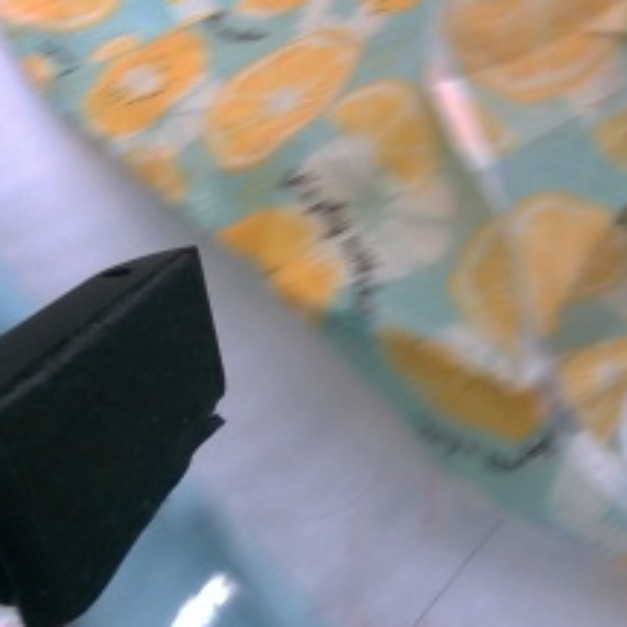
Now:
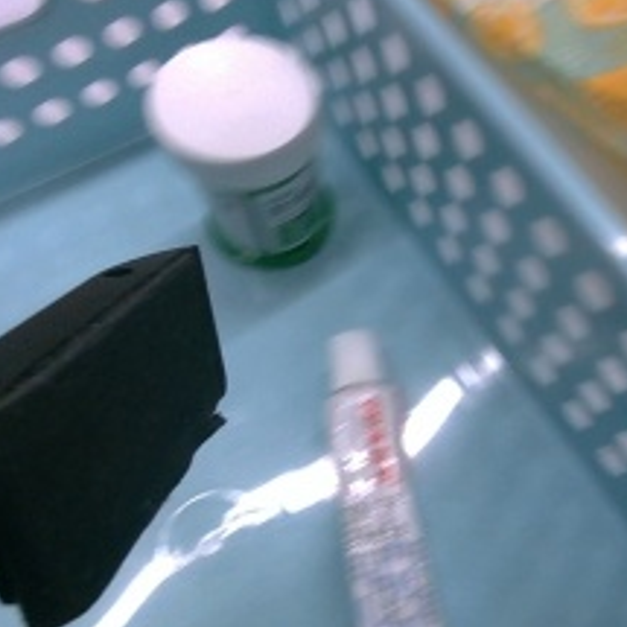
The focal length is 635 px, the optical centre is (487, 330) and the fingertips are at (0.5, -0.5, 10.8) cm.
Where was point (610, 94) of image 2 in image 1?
[238, 248]
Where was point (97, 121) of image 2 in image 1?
out of view
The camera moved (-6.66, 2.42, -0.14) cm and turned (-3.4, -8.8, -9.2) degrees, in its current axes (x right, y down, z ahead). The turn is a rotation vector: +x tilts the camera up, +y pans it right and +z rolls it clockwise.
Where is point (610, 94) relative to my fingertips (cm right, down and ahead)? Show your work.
Same point in image 1: (238, 248)
Lens distortion: small
Without the rotation = (238, 248) rotated by (3.4, 8.8, 9.2) degrees = (361, 184)
Shift in x = 361 - 610 = -249 px
Pixels from centre = 361 - 487 = -126 px
Depth = (focal length * move right - pixels from centre * move ahead) / shift = (635 * (-6.66) - (-126) * (-0.14)) / (-249) = (-4229.1 - 17.64) / (-249) = -4246.74 / (-249) = 17.1 cm
Right of the camera = (x - centre x) * depth / focal length = (610 - 487) * 17.1 / 635 = 3.3 cm
Down from the camera = (y - centre y) * depth / focal length = (94 - 330) * 17.1 / 635 = -6.4 cm
From the fingertips = (right, down, depth) - fingertips = (3.3, -6.4, 17.1) - (0.5, -0.5, 10.8) = (2.8, -5.9, 6.3) cm
If I closed now, would that point be between the fingertips? no
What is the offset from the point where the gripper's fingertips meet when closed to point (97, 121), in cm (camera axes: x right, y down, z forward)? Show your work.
Same point in image 1: out of view, so can't triangulate
Estimated depth ≈ 19.9 cm
Right of the camera = (x - centre x) * depth / focal length = (97 - 487) * 19.9 / 635 = -12.2 cm
Down from the camera = (y - centre y) * depth / focal length = (121 - 330) * 19.9 / 635 = -6.5 cm
From the fingertips = (right, down, depth) - fingertips = (-12.2, -6.5, 19.9) - (0.5, -0.5, 10.8) = (-12.7, -6.0, 9.1) cm
If I closed now, would that point be between the fingertips? no
